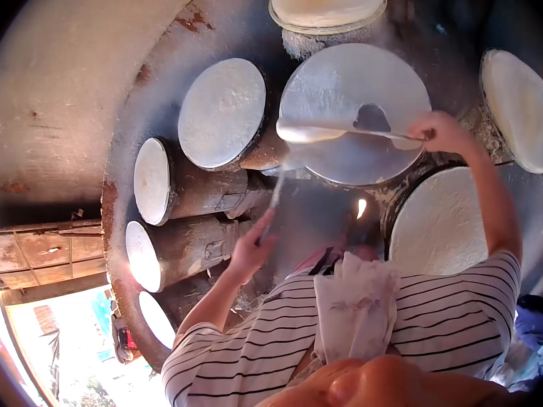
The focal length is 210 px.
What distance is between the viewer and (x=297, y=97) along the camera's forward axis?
478 mm

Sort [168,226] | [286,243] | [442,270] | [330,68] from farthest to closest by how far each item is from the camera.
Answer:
[286,243] > [168,226] > [330,68] > [442,270]

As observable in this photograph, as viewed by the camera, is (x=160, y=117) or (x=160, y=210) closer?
(x=160, y=210)

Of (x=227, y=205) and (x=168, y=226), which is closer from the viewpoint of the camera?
(x=168, y=226)

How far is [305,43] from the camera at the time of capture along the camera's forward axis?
50.1cm

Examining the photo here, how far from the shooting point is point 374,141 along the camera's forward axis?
39.7cm

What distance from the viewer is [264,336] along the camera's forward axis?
21.1 centimetres

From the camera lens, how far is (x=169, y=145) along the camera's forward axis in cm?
75.5

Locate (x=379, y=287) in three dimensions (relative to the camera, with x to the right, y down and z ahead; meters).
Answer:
(0.134, 0.107, 0.223)

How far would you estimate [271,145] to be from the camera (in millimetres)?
665

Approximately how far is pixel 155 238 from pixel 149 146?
405mm

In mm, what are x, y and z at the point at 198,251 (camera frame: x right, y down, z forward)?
(-386, 256, 1042)

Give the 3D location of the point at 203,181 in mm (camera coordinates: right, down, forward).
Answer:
(-293, -95, 859)

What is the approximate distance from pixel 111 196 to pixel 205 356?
109.2cm

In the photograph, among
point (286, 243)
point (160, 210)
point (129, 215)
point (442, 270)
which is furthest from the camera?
point (286, 243)

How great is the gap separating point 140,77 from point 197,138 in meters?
0.488

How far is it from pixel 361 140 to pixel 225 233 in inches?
39.72

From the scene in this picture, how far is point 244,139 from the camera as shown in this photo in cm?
55.8

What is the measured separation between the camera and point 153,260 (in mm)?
819

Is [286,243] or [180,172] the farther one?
[286,243]

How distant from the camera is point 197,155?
645mm

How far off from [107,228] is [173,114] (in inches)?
29.30

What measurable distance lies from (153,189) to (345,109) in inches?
29.56
